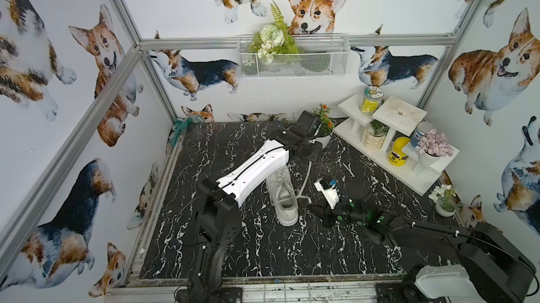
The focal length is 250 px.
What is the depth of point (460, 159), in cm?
91.6
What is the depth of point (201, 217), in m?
0.534
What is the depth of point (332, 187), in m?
0.736
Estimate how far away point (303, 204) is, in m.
0.960
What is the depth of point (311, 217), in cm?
92.7
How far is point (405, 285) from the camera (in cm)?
68.0
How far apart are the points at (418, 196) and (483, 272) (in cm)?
57.8
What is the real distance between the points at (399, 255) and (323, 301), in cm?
30.0
